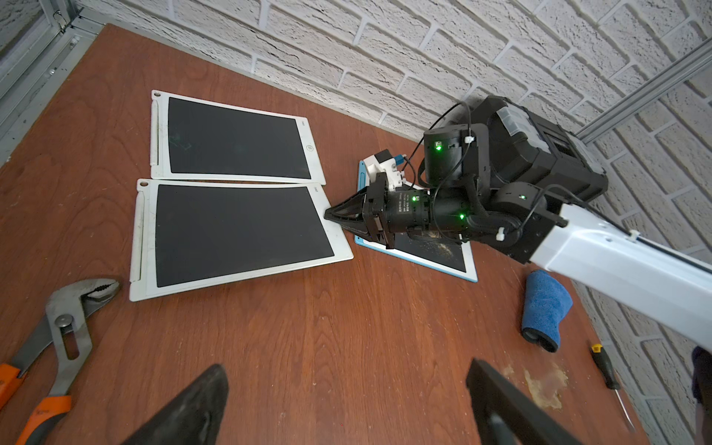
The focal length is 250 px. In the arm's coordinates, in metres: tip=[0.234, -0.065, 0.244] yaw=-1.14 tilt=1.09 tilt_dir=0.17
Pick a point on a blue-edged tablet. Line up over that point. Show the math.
Blue-edged tablet: at (442, 250)
Where the gripper would land: (258, 388)
Offset right in the image ≈ 0.313 m
Offset up in the image ≈ 0.223 m
Image right, in the arm's axes = (cos(yaw), sin(yaw)) = (cos(-1.14), sin(-1.14)) = (0.418, -0.909)
Image up, in the arm's axes = (-sin(yaw), cos(yaw)) = (0.909, 0.418)
Move = offset right × image right + offset up × image up = 0.313 × (0.418, -0.909) + 0.223 × (0.909, 0.418) = (0.334, -0.191) m
New position = tip + move = (0.234, -0.065) + (0.334, -0.191) = (0.568, -0.256) m
Length of the move = √(0.334² + (-0.191)²) = 0.385 m
Lined up before the move (within 0.02 m)? 0.385 ≥ 0.02, so no
